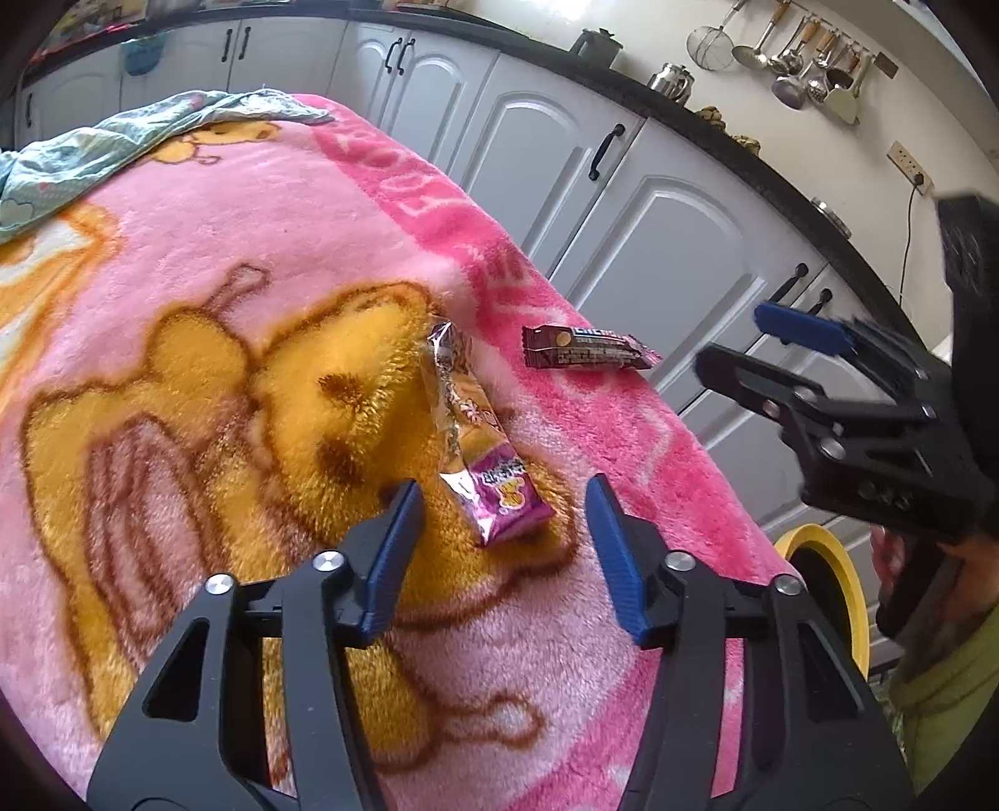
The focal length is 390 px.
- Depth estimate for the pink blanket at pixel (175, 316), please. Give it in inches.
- Depth: 4.7 inches.
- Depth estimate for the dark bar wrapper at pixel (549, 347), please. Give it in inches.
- Depth: 7.3 inches.
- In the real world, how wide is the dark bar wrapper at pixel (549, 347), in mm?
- Approximately 21 millimetres.
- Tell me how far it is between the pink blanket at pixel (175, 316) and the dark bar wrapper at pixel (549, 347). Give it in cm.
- It comes to 17.7 centimetres.
